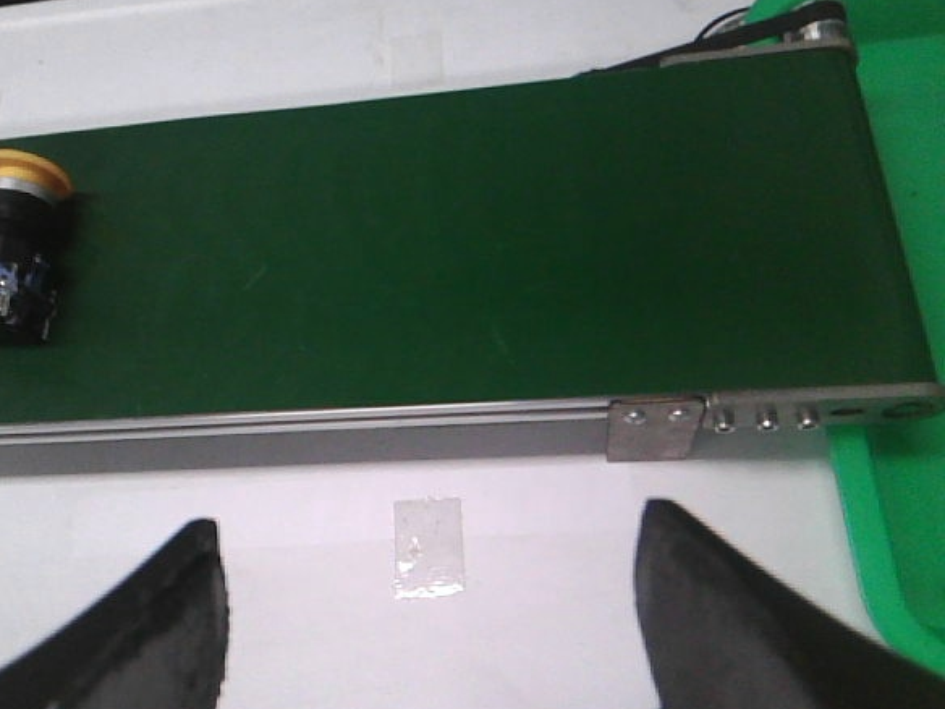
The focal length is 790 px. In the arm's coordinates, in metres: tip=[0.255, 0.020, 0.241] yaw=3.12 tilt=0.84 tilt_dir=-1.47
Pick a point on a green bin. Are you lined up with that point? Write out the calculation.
Green bin: pixel (897, 467)
Going straight down, the gripper lands at: (518, 691)
Gap right in the picture ≈ 0.158 m
Gap up in the picture ≈ 0.080 m
Picture right, in the arm's axes = (cos(yaw), sin(yaw)) = (cos(3.12), sin(3.12)) = (-1.000, 0.022)
Picture up, in the arm's axes = (-sin(yaw), cos(yaw)) = (-0.022, -1.000)
Move = gap right × picture right + gap up × picture up = 0.158 × (-1.000, 0.022) + 0.080 × (-0.022, -1.000) = (-0.160, -0.077) m
Target = tip + move = (0.255, 0.020) + (-0.160, -0.077) = (0.095, -0.057) m
Length of the move = √((-0.160)² + (-0.077)²) = 0.178 m
Lined up (within 0.02 m)? 0.178 ≥ 0.02, so no
